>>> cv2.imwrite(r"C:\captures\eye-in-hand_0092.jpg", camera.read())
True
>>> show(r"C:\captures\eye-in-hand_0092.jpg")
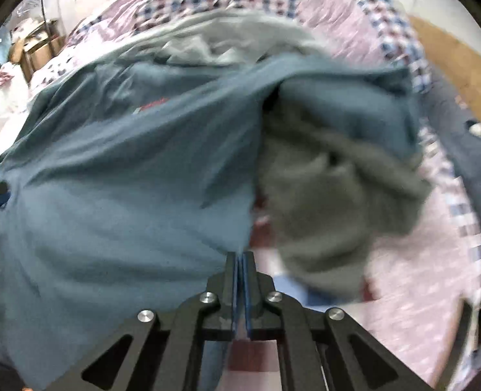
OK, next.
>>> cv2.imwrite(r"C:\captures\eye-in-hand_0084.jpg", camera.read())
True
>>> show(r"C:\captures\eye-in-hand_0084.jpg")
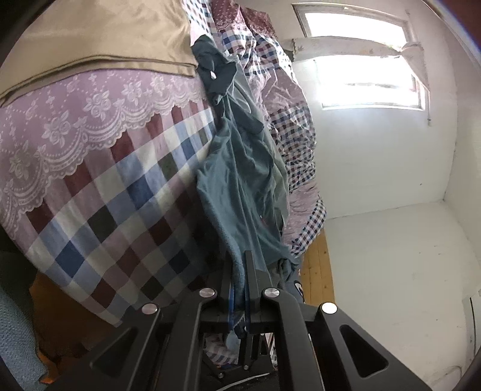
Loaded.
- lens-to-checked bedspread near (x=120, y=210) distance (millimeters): 146
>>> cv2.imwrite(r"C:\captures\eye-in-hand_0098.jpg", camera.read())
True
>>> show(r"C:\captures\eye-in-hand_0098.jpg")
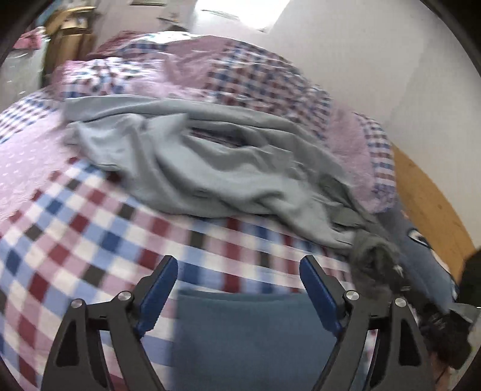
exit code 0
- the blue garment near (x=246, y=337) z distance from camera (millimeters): 153
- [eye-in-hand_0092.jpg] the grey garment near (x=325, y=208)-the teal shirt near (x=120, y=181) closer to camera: grey garment
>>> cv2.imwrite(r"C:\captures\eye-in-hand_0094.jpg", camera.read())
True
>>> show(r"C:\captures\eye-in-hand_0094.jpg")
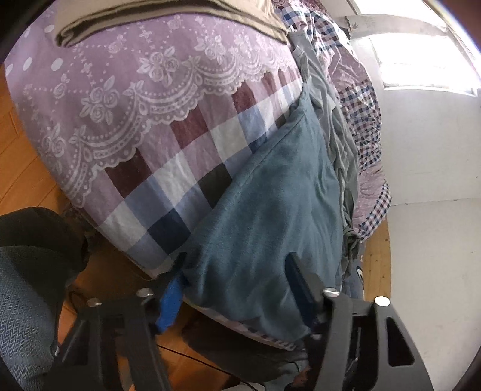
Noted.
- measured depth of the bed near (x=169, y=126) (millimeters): 97
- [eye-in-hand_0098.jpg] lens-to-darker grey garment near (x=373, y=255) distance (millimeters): 308
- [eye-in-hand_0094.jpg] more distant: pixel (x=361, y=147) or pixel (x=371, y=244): pixel (x=371, y=244)
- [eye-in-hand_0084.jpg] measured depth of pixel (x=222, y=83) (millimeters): 276
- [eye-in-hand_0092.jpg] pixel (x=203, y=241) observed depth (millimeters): 148
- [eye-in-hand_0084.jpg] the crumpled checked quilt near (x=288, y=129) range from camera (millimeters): 901
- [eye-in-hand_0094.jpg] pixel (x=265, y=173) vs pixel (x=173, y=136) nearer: pixel (x=173, y=136)
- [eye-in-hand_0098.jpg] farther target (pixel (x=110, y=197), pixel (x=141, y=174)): pixel (x=141, y=174)
